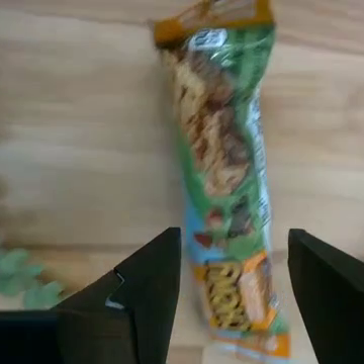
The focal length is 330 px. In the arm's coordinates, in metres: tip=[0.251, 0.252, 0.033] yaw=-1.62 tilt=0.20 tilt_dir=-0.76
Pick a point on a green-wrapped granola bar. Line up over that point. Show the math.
Green-wrapped granola bar: pixel (220, 152)
Where the gripper would land: (235, 242)
Error right in the picture: about -0.005 m
Error up in the picture: about 0.030 m
Picture right, in the arm's axes = (cos(yaw), sin(yaw)) = (cos(-1.62), sin(-1.62)) = (-0.049, -0.999)
Picture up, in the arm's axes = (-sin(yaw), cos(yaw)) = (0.999, -0.049)
Move = error right * picture right + error up * picture up = -0.005 * (-0.049, -0.999) + 0.030 * (0.999, -0.049) = (0.030, 0.004) m
New position = tip + move = (0.251, 0.252) + (0.030, 0.004) = (0.281, 0.256) m
Distance to move = sqrt(0.030^2 + 0.004^2) = 0.030 m
Already lined up (within 0.02 m)? 0.030 >= 0.02, so no
